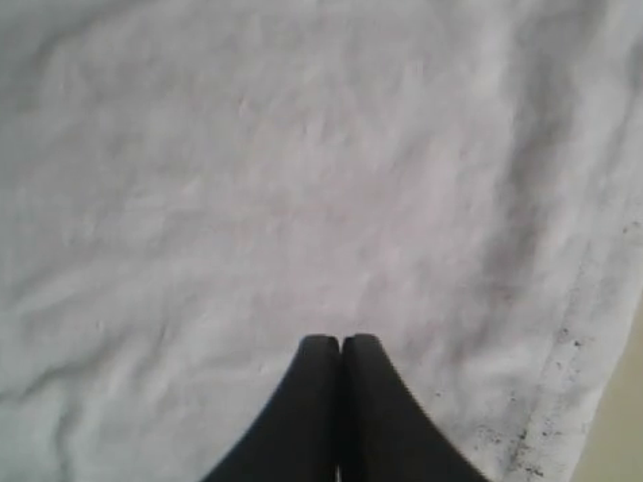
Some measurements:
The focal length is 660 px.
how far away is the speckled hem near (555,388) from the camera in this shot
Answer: 23.5 centimeters
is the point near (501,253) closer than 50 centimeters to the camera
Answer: yes
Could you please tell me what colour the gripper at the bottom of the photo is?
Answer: The gripper is black.
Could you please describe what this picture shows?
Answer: A dark gripper is positioned over a wrinkled, pale cloth with dark specks near its edge, and a strip of yellowish surface is visible at the right.
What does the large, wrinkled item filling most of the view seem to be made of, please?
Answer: It seems to be made of fabric.
